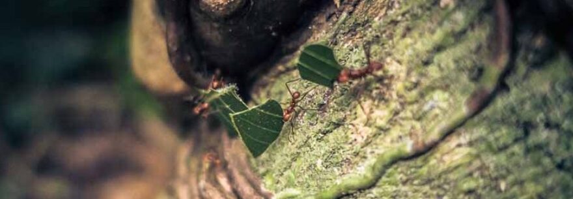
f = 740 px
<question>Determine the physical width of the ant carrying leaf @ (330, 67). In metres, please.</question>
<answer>Approximately 0.008 m.</answer>
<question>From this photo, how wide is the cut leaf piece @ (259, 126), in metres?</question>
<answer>The cut leaf piece @ (259, 126): about 0.012 m.</answer>
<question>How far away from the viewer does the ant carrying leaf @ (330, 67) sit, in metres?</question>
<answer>Roughly 0.161 m.</answer>
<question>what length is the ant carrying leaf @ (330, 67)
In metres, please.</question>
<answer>Probably 0.018 m.</answer>
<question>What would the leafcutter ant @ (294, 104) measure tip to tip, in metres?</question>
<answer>It comes to about 0.012 m.</answer>
